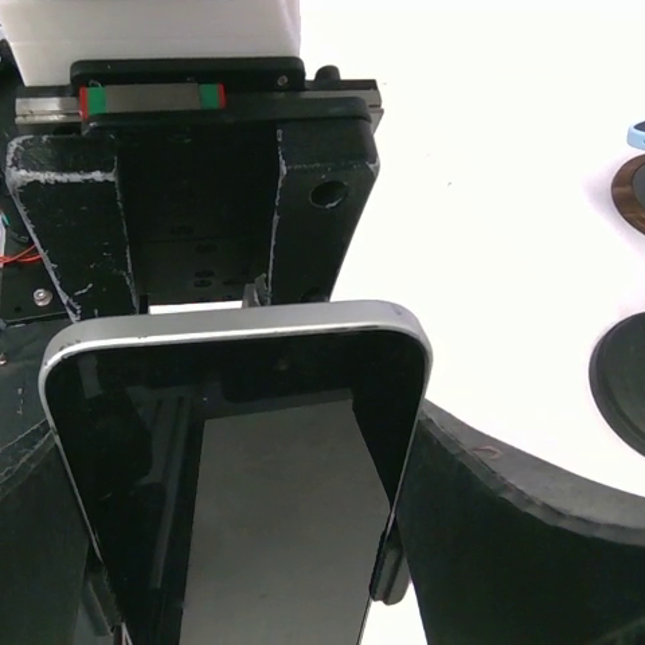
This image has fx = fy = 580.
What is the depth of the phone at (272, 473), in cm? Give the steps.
Physical size ≈ 6.9 cm
Edges: (70, 473), (401, 473)
Size in the image = 401 − 70 = 331 px
Depth = focal length × physical size / size in the image = 580 × 6.9 / 331 = 12.1 cm
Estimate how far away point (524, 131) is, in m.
0.506
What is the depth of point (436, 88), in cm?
54.1
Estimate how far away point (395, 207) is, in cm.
47.4
